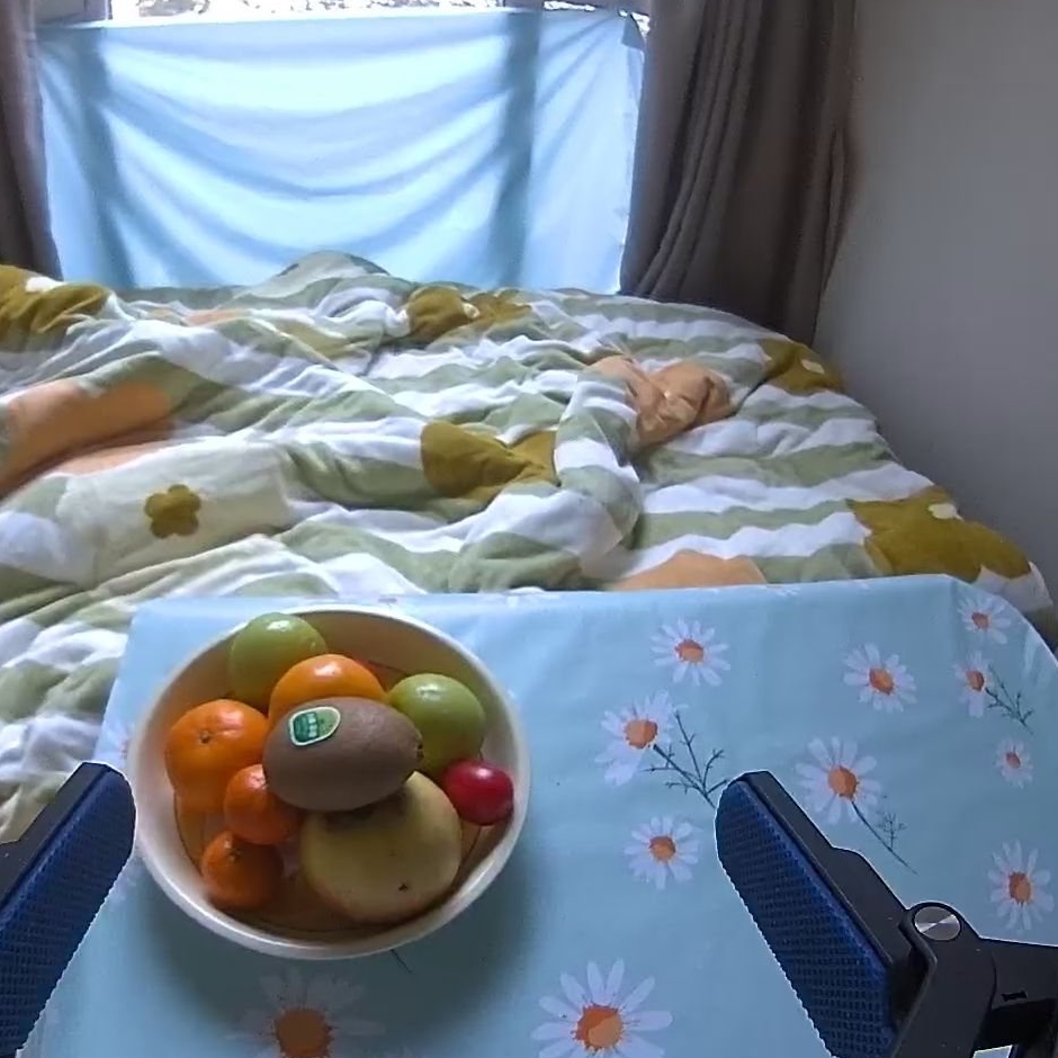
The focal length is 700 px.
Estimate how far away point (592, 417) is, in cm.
85.4
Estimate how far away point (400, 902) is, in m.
0.264
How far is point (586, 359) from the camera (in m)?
1.046
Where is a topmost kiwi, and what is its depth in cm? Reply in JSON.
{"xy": [338, 752], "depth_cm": 26.0}
